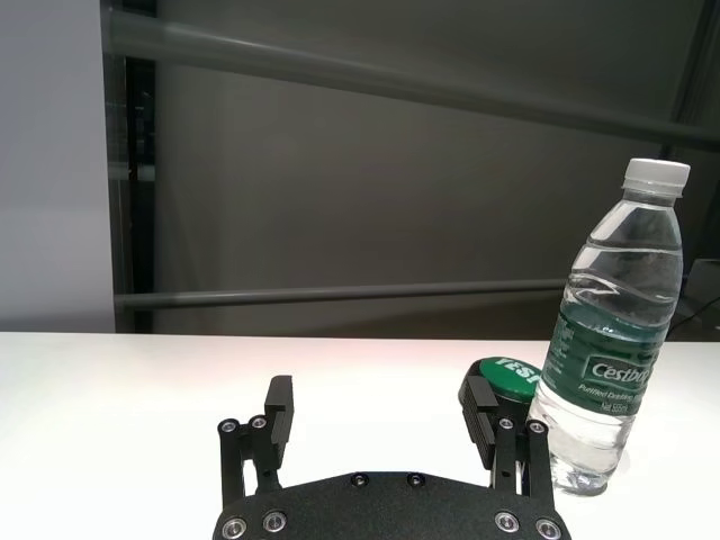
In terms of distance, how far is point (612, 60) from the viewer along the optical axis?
0.956 metres

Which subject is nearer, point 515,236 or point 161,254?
point 161,254

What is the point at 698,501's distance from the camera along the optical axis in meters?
0.304

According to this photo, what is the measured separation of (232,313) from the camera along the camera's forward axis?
86.0 cm

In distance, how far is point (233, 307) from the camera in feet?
2.811

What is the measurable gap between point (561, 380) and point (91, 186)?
41.0cm

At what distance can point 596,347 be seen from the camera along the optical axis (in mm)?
265

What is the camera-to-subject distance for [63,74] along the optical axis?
13.95 inches

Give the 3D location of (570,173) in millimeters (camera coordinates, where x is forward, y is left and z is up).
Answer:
(1028, -503, 224)

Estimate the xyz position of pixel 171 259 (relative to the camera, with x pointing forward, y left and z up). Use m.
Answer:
(0.779, 0.327, 0.018)

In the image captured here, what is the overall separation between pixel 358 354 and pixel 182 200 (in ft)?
1.564

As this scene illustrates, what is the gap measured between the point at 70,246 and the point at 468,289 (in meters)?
0.638

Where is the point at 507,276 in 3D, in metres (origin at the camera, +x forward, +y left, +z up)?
(1.067, -0.367, -0.016)

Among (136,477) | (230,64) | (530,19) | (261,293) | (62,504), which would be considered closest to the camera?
(62,504)

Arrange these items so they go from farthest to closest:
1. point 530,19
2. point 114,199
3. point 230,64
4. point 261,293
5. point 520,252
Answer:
point 520,252 > point 530,19 > point 261,293 > point 230,64 > point 114,199

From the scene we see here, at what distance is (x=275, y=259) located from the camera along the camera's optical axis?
33.33 inches

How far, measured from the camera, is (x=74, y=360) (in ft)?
1.212

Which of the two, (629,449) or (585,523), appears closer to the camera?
(585,523)

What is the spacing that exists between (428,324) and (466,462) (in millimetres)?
735

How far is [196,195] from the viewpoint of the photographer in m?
0.758

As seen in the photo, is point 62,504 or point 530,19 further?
point 530,19

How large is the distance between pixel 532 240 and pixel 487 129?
0.986ft

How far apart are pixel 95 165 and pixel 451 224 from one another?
2.370ft
